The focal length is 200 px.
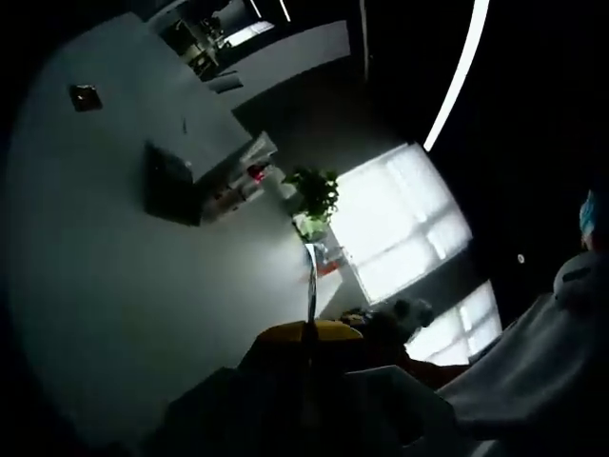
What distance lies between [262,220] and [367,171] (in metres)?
2.38

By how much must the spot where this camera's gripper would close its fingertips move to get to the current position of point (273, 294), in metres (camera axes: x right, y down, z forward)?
(-0.083, 0.112, 0.349)

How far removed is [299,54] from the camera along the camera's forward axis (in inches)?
80.02

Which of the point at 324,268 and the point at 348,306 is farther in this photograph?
the point at 348,306

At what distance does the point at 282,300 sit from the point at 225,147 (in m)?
0.57

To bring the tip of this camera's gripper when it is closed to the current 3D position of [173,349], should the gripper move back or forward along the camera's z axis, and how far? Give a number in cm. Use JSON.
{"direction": "forward", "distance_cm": 3.2}

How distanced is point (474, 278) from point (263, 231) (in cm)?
301.2

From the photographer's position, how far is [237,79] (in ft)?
4.22

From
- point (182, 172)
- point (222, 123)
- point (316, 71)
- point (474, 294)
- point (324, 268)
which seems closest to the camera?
point (182, 172)

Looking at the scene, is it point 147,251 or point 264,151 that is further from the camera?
point 264,151

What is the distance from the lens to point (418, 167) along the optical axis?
8.365 feet

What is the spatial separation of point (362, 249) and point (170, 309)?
8.273 feet

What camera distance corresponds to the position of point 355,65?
258.7 cm

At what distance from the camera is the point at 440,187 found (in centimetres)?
243.0

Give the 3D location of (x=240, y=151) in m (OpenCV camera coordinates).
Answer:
(-0.120, -0.134, 0.323)

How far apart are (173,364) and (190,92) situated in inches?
31.32

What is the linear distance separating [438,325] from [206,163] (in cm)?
305.8

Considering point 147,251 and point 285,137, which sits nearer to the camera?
point 147,251

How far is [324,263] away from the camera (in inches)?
43.96

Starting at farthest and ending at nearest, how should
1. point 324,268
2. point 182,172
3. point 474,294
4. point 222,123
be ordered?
point 474,294 > point 324,268 > point 222,123 > point 182,172

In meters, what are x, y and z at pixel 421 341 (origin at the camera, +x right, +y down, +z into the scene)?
(1.556, 1.558, 2.154)

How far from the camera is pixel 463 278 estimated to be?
7.059 feet

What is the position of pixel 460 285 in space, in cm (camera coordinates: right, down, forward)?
(211.5, 79.0, 215.3)

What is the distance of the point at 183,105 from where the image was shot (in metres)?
0.43

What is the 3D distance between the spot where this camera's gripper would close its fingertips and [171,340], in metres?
0.17

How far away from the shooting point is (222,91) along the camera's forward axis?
1456mm

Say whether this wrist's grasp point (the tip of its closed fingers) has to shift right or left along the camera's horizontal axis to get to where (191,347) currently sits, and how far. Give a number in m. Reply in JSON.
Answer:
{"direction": "left", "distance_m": 0.138}
